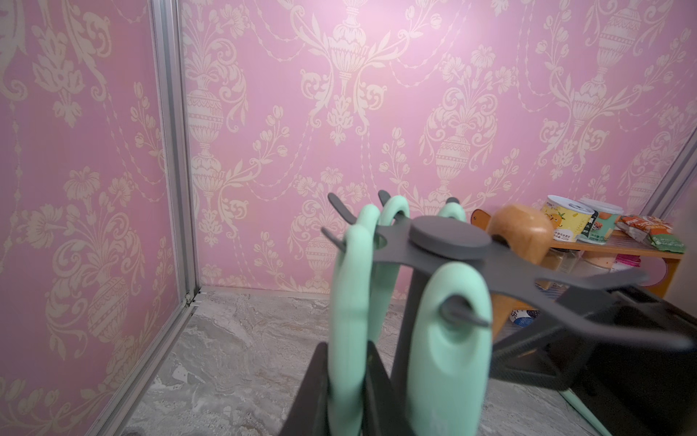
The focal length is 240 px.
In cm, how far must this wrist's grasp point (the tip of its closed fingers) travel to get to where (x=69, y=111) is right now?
42.1

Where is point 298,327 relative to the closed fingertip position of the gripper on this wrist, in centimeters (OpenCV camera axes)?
(-10.7, 18.9, 45.8)

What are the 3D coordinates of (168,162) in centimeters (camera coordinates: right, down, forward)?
(-36.1, -9.8, 49.6)

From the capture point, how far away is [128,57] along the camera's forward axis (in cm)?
37.3

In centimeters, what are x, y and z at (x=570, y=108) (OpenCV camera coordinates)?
(51.3, -22.7, 55.7)

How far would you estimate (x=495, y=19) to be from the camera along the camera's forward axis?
484mm

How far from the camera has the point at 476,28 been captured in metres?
0.487

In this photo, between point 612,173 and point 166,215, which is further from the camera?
point 612,173

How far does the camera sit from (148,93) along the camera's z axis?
42.4cm

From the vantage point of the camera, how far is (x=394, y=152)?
22.16 inches

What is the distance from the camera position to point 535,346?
0.408 feet

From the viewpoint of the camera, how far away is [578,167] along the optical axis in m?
0.613

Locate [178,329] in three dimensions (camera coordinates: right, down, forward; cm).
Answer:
(-34.5, 22.2, 50.1)

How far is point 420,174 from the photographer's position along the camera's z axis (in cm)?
58.7

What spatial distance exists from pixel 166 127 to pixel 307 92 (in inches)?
11.04

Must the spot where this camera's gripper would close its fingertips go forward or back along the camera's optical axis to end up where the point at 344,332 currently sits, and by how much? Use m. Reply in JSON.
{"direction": "back", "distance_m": 0.027}

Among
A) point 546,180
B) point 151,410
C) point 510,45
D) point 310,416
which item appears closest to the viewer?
point 310,416

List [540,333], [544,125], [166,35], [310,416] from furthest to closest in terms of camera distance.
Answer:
1. [544,125]
2. [166,35]
3. [540,333]
4. [310,416]

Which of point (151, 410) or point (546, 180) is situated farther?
point (546, 180)

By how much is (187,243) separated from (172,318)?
16.3 cm

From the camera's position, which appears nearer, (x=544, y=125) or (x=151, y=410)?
(x=151, y=410)

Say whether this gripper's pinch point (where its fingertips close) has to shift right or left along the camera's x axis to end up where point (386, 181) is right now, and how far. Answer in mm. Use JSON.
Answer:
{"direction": "right", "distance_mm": 98}

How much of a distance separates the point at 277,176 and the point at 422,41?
0.400 meters

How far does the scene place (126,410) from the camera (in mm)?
373

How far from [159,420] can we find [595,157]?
1018 millimetres

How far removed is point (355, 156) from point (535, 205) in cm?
49.5

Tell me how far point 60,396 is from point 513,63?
0.918m
